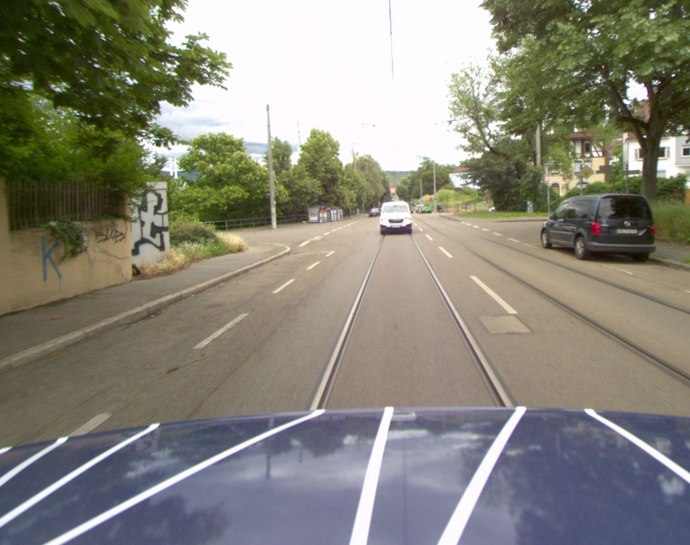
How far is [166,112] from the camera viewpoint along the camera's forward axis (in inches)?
242

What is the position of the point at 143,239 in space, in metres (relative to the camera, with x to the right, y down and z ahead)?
(-5.37, -0.97, 11.28)

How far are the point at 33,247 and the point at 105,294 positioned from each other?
1912 millimetres

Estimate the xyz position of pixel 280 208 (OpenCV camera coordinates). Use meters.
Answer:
(-6.71, -7.00, 42.87)

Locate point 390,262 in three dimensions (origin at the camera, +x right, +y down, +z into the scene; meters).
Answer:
(1.43, -0.33, 11.79)

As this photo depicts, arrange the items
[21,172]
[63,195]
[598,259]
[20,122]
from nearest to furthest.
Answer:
[20,122], [63,195], [21,172], [598,259]

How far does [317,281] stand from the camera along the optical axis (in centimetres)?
953

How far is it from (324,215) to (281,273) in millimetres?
35182

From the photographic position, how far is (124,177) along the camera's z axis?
28.0 ft

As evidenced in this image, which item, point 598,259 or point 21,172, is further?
point 598,259

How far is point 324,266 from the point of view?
11.9 metres

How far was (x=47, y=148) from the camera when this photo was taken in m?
7.37

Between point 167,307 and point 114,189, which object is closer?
point 167,307

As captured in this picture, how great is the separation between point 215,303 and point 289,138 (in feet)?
133

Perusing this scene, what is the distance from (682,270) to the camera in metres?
8.45

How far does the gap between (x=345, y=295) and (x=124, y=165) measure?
5469mm

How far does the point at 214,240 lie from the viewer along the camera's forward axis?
50.0 feet

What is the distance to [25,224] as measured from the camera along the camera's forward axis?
7.01 metres

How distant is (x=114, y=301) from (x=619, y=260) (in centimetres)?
1274

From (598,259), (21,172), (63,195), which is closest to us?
(63,195)

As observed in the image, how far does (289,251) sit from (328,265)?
5111 millimetres

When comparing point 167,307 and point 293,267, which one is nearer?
point 167,307

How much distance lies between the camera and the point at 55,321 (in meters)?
6.98
